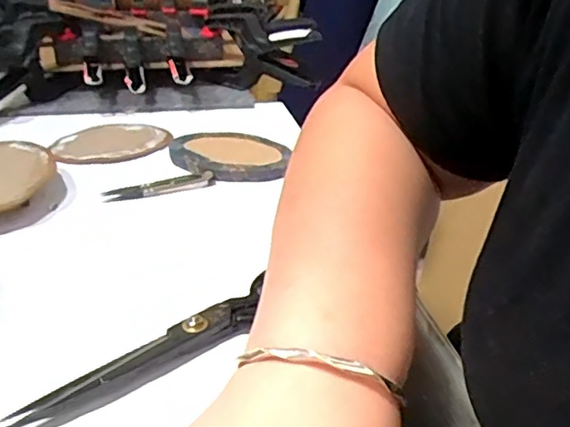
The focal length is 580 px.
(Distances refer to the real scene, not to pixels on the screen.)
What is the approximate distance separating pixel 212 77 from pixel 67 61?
0.681 ft

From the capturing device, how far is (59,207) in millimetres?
513

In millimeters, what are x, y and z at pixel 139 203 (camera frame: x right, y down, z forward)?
(-135, -9, 540)

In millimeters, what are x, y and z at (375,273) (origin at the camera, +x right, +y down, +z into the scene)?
(38, 25, 243)

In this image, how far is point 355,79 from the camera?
1.257 feet

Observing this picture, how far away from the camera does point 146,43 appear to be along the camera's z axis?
73.7cm

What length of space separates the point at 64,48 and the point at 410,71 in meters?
0.624

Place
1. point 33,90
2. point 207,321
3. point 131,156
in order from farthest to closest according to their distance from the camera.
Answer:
point 33,90 → point 131,156 → point 207,321

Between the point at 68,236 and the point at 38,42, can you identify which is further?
the point at 38,42

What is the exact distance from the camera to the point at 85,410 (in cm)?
32.4

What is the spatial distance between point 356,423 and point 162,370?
0.179 m

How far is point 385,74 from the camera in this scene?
33.4 centimetres

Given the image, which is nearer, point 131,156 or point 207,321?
point 207,321

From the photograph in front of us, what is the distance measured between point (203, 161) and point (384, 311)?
14.94 inches

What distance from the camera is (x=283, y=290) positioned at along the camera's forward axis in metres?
0.244

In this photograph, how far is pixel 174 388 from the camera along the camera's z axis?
0.353 m

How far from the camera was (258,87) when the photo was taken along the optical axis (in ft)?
2.549

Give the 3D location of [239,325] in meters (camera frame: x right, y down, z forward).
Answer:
(-0.029, 0.073, 0.379)

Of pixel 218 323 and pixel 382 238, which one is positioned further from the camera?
pixel 218 323

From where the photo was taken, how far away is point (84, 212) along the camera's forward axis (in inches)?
20.51

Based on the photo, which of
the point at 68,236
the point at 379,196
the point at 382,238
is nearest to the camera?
the point at 382,238

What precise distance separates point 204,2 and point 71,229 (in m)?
0.549

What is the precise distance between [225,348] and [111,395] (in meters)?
0.077
